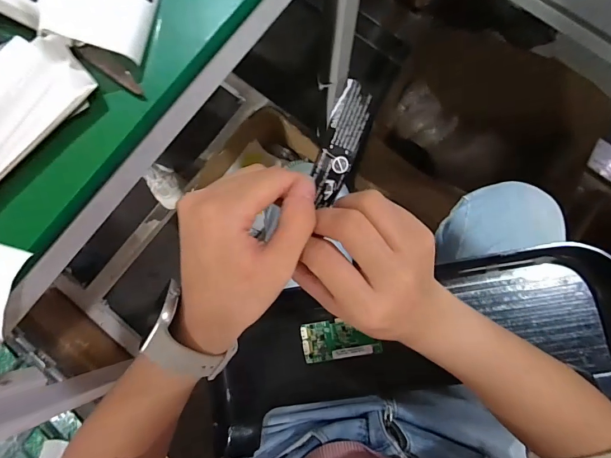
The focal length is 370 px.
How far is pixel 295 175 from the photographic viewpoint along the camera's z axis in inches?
8.42

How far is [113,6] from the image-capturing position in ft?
1.026

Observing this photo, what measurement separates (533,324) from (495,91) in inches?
26.25

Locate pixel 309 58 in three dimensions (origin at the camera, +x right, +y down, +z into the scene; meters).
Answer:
(0.008, -0.539, 1.203)

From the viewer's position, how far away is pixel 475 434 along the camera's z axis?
0.418 m

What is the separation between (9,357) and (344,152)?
88.8 cm

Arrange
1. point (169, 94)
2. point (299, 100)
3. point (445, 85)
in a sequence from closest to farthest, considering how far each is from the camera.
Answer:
point (169, 94)
point (445, 85)
point (299, 100)

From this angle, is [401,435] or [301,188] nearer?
[301,188]

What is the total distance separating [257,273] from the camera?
200 millimetres

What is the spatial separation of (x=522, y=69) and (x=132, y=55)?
83.9 centimetres

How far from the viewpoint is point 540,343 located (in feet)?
1.435

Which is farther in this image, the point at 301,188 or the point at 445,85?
the point at 445,85

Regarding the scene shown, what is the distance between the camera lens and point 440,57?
0.976 m

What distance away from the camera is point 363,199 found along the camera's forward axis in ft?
0.659

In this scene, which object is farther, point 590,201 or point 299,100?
point 299,100

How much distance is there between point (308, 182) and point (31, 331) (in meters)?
0.888

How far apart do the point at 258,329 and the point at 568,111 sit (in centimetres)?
78.3

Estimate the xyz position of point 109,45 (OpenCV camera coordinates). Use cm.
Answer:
(-16.5, -15.4, 30.9)

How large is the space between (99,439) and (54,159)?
23.7 cm

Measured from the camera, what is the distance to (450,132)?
40.78 inches

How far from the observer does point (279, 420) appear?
1.448 feet

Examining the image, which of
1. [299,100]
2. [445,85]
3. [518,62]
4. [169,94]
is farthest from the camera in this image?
[299,100]

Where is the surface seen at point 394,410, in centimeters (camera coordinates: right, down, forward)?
(10.0, 20.7, 41.1)
